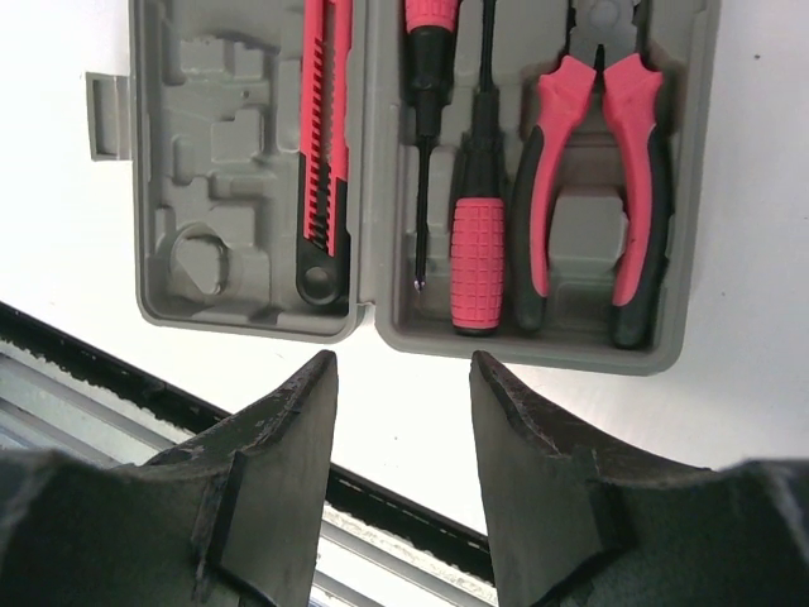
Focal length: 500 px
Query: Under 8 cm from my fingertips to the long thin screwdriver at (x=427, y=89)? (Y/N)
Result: N
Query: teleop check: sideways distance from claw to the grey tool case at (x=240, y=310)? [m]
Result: left by 0.081 m
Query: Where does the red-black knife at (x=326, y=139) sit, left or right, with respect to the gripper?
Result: left
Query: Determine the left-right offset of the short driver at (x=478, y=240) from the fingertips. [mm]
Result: right by 30 mm
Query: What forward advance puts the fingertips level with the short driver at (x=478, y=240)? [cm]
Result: 6.4 cm
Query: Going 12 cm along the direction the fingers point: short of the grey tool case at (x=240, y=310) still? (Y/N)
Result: N
